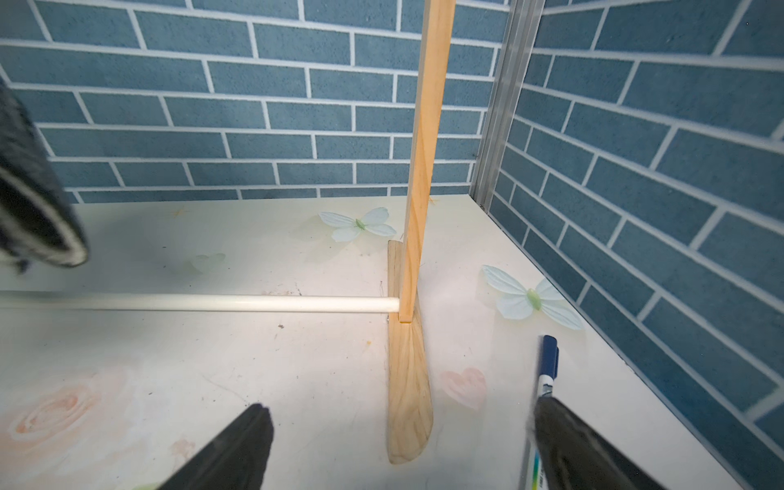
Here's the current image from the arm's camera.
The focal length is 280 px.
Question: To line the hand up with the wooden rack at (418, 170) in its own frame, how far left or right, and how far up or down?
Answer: You'd move 0.013 metres right and 0.054 metres up.

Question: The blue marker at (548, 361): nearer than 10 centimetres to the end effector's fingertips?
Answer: no

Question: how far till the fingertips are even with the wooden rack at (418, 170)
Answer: About 0.118 metres, forward only.

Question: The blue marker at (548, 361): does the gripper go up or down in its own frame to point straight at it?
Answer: The gripper should go down.

